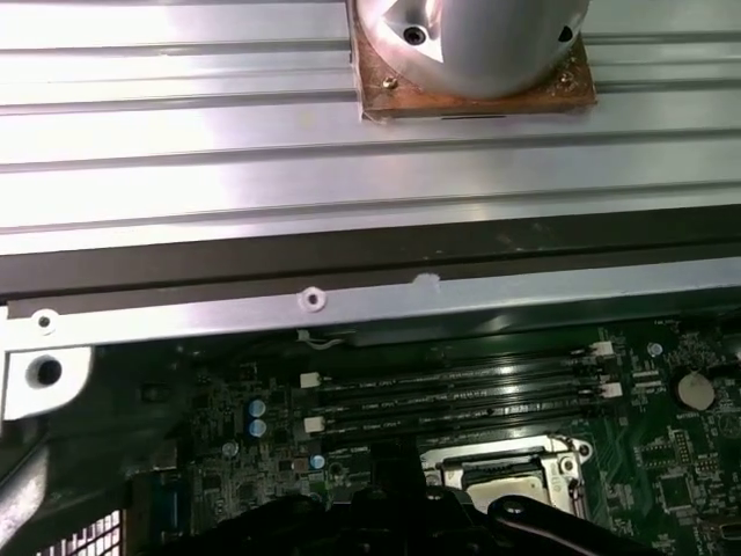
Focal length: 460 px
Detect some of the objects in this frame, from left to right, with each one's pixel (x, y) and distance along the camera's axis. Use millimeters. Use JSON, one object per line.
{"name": "copper plate", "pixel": [384, 94], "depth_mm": 289}
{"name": "silver metal dome", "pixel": [471, 49], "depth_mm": 258}
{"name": "green motherboard", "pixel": [657, 404], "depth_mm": 243}

